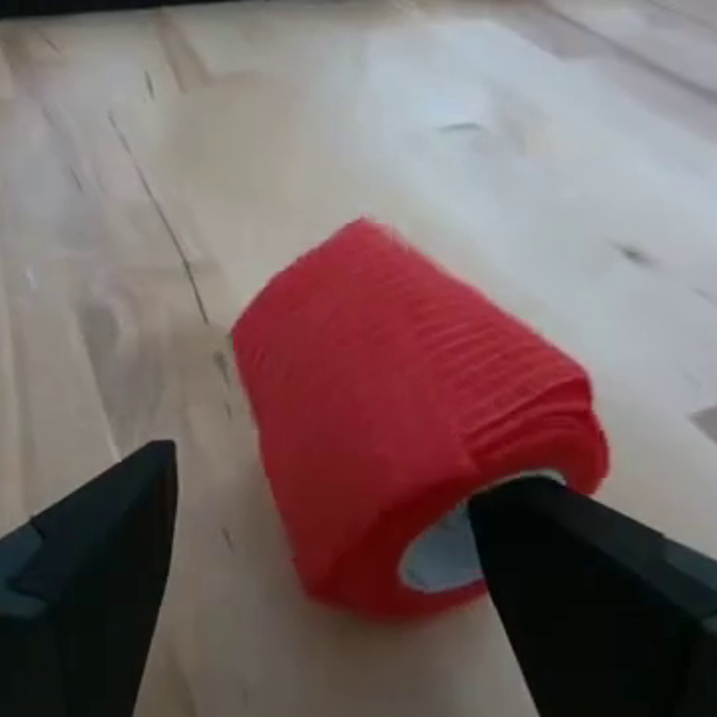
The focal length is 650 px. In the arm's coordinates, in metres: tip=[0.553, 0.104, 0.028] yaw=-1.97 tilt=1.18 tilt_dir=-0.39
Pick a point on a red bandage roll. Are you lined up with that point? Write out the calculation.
Red bandage roll: at (413, 449)
Going straight down, the gripper lands at: (330, 472)
Gap right in the image: about 0.010 m
Gap up in the image: about -0.011 m, ignoring height (the point only appears above the landing spot because of the viewpoint)
Image right, in the arm's axes = (cos(yaw), sin(yaw)) = (cos(-1.97), sin(-1.97)) = (-0.389, -0.921)
Image up, in the arm's axes = (-sin(yaw), cos(yaw)) = (0.921, -0.389)
Move = gap right * image right + gap up * image up = 0.010 * (-0.389, -0.921) + (-0.011) * (0.921, -0.389) = (-0.014, -0.005) m
New position = tip + move = (0.553, 0.104) + (-0.014, -0.005) = (0.539, 0.099) m
Distance to move = sqrt((-0.014)^2 + (-0.005)^2) = 0.015 m
Lined up (within 0.02 m)? 0.015 < 0.02, so yes
